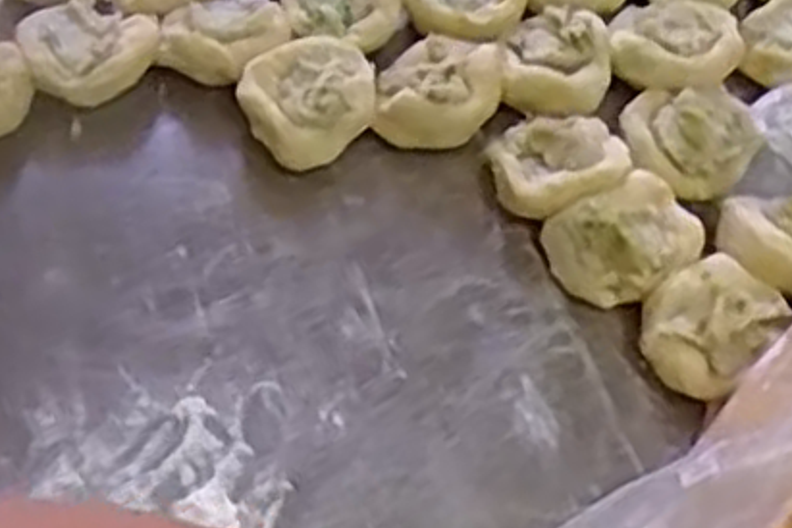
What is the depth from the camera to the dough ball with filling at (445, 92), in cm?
46.8
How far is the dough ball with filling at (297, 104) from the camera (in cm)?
46.1
